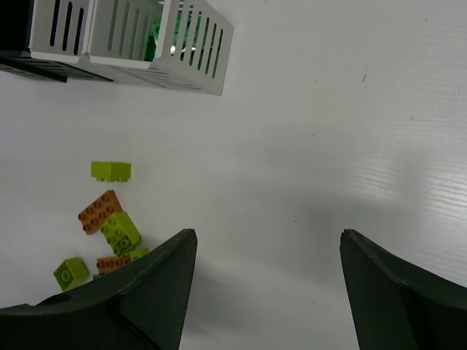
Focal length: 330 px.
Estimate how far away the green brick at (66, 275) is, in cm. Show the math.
Real size ~ 4.1 cm
Edge pixels: (57, 281), (84, 265)
Size in the image = sqrt((84 - 57)**2 + (281 - 265)**2) = 31 px
Distance from the camera = focal length * real size / size in the image = 330 * 4.1 / 31 = 43.6 cm
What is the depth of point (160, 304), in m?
0.101
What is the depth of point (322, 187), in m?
0.319
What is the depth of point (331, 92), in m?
0.315
